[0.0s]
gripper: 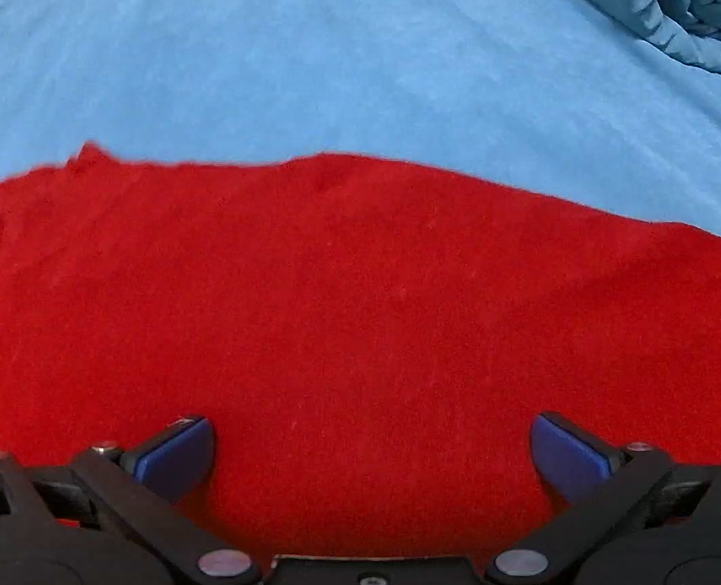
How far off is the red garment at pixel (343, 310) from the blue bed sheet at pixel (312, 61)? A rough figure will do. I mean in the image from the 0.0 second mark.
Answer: around 0.19m
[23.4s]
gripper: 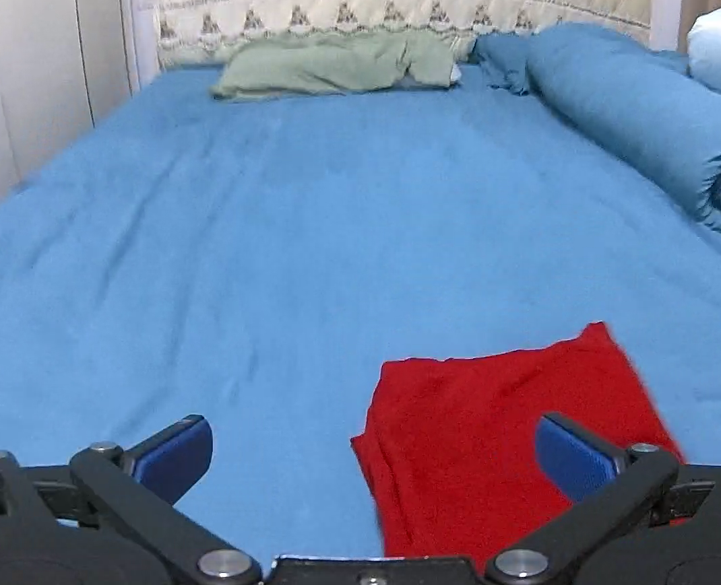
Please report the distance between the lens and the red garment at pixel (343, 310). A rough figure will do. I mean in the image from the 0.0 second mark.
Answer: around 0.16m
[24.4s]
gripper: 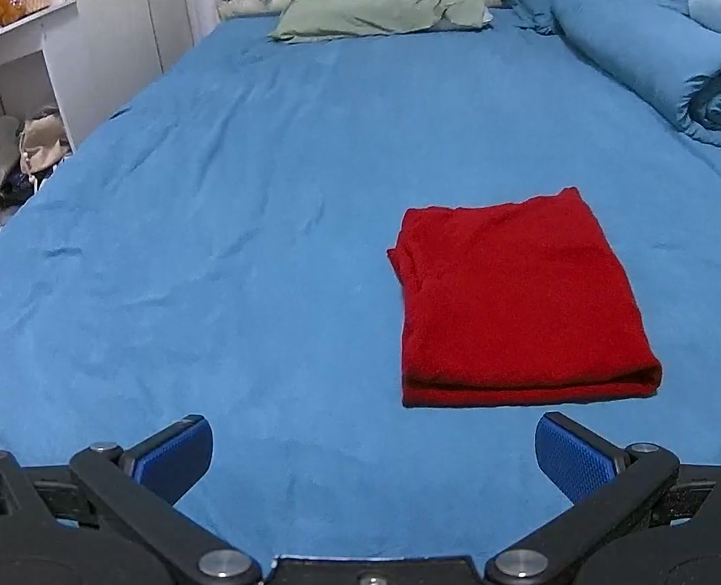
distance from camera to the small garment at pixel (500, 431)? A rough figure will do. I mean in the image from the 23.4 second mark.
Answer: around 0.34m
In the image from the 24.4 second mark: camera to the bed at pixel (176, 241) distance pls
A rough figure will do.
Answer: around 0.58m
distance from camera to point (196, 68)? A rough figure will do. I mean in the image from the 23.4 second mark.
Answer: around 1.46m
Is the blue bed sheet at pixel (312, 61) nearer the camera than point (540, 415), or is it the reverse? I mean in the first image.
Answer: point (540, 415)
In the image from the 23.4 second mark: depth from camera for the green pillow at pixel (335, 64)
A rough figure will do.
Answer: around 1.21m
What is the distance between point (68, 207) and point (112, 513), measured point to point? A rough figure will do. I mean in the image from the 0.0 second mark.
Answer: around 0.18m
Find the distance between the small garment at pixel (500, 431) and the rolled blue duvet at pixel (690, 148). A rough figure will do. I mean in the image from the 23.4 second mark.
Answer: around 0.57m
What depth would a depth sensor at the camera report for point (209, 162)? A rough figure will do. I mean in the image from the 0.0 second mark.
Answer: around 0.22m
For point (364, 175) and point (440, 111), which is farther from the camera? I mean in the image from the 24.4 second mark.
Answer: point (440, 111)
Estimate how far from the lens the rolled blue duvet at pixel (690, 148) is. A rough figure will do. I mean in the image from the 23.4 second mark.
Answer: around 0.61m
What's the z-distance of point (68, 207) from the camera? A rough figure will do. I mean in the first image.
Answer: around 0.20m
